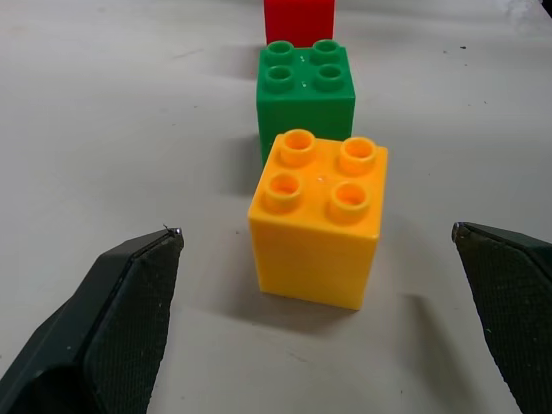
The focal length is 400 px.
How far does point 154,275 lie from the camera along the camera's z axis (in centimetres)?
8.1

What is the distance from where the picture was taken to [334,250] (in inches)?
3.70

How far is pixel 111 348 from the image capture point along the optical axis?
0.061m

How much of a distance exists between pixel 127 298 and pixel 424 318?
0.259 ft

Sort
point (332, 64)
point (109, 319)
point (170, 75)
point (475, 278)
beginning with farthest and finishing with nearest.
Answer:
point (170, 75), point (332, 64), point (475, 278), point (109, 319)

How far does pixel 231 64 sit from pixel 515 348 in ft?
0.593

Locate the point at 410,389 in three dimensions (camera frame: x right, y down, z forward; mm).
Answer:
(33, 45, 95)

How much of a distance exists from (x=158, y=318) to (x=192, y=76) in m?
0.149

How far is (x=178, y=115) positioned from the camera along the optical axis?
0.179m

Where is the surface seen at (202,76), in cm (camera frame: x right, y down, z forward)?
(-3.7, -6.6, 20.0)

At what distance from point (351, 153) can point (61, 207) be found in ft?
0.346

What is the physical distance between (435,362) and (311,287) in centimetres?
3.7

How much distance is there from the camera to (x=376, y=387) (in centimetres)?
9.6

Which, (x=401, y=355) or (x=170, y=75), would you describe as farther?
(x=170, y=75)

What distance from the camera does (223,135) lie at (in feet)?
0.550

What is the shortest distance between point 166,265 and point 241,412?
1.58 inches

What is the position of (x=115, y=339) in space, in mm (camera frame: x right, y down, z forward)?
(-26, 21, 63)

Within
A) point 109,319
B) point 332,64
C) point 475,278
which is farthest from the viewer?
point 332,64

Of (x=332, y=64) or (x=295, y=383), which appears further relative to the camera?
(x=332, y=64)

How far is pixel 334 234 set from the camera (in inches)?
3.56

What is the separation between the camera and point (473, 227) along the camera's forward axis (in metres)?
0.094

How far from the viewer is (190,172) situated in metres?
0.153

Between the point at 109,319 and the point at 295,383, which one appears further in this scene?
the point at 295,383
